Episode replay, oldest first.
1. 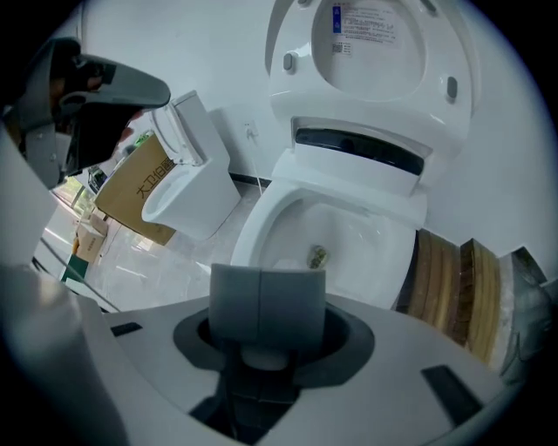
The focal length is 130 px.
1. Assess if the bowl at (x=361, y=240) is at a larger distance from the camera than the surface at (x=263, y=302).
yes
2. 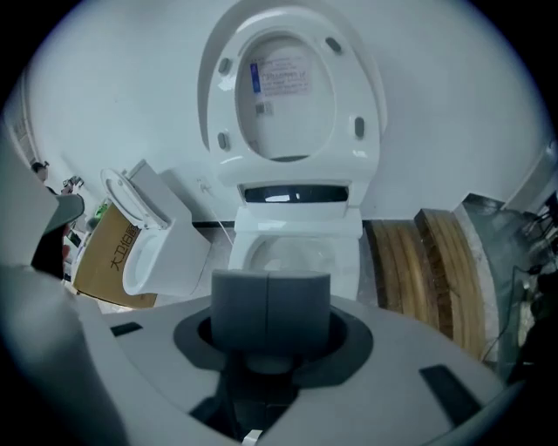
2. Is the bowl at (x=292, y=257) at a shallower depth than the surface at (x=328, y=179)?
no
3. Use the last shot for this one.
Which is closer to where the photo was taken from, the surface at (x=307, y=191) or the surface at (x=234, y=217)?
the surface at (x=307, y=191)
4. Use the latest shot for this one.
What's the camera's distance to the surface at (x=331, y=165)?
25.8 cm
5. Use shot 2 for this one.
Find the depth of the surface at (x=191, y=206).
83.2 cm
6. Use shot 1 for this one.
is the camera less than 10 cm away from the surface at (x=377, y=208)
no
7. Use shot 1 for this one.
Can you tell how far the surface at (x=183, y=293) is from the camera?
69.9 cm
